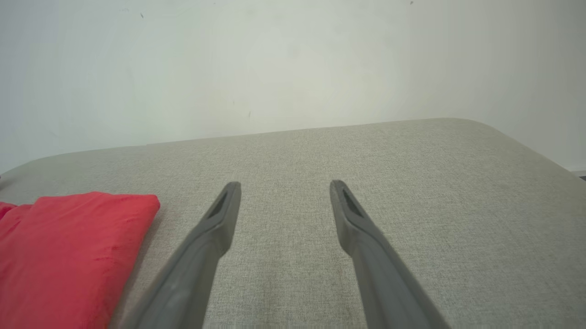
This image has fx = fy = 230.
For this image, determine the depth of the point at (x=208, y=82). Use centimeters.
53.8
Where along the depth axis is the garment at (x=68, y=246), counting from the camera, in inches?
7.2
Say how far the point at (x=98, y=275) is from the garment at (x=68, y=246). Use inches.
2.0
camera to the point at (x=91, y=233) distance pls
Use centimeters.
19.3
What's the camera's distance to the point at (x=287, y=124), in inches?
23.2
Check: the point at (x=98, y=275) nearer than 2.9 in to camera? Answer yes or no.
No
